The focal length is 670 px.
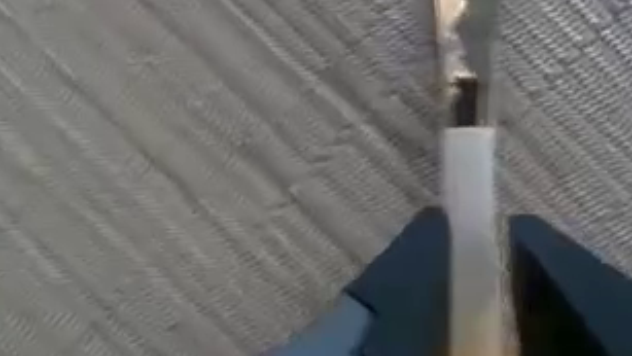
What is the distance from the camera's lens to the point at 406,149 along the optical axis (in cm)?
12.3

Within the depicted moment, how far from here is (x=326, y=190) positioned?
0.420 ft

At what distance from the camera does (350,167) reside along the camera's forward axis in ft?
0.414

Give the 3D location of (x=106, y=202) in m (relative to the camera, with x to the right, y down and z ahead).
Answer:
(-0.040, 0.004, 0.137)

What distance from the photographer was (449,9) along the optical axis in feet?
0.387

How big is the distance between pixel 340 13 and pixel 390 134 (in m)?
0.024

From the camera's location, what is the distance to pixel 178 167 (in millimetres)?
134

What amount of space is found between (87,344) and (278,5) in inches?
3.01

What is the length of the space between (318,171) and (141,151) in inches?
1.36

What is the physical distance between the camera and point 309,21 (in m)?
0.124

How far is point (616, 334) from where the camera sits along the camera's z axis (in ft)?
0.208

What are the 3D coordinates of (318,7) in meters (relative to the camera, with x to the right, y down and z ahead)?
(0.001, -0.032, 0.123)

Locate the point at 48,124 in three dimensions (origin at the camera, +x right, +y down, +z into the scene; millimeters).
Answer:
(-50, -11, 136)

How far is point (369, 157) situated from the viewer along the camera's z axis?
0.410ft

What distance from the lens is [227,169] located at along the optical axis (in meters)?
0.132

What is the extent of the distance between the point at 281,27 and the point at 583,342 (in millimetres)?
81

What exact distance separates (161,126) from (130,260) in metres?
0.027

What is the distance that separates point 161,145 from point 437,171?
2.09 inches
